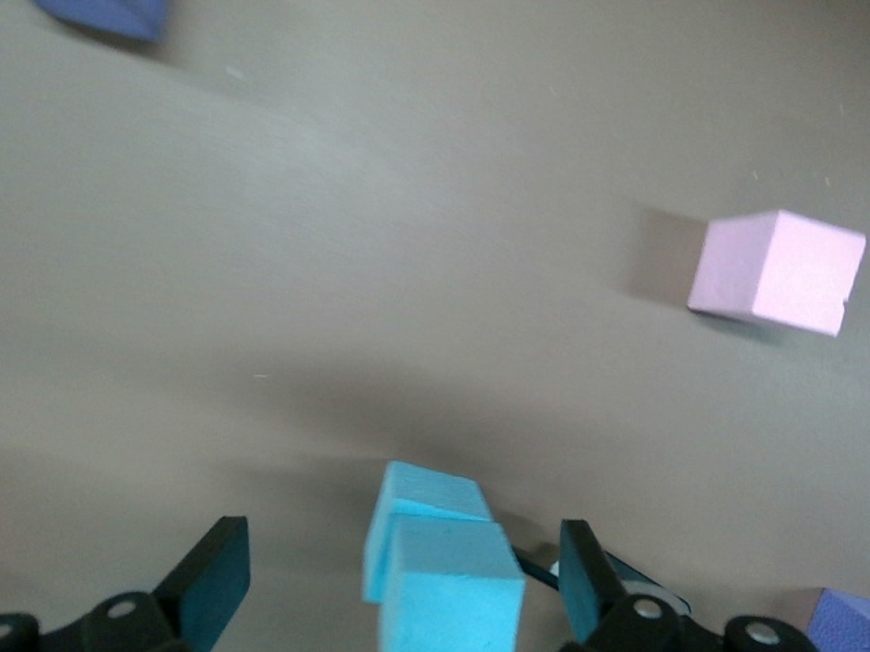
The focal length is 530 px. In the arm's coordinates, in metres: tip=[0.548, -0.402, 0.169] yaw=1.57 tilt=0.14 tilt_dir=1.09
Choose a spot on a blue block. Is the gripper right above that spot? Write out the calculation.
Blue block: pixel (412, 489)
Going straight down, the gripper lands at: (388, 387)
Gap right in the image: about 0.011 m
Gap up in the image: about -0.054 m
Image right, in the arm's axes = (cos(yaw), sin(yaw)) = (cos(1.57), sin(1.57)) = (0.001, 1.000)
Image up, in the arm's axes = (-sin(yaw), cos(yaw)) = (-1.000, 0.001)
Move = gap right * image right + gap up * image up = 0.011 * (0.001, 1.000) + (-0.054) * (-1.000, 0.001) = (0.054, 0.011) m
New position = tip + move = (0.548, -0.402) + (0.054, 0.011) = (0.602, -0.391) m
Distance to move = sqrt(0.054^2 + 0.011^2) = 0.055 m
Lined up (within 0.02 m)? 0.055 >= 0.02, so no
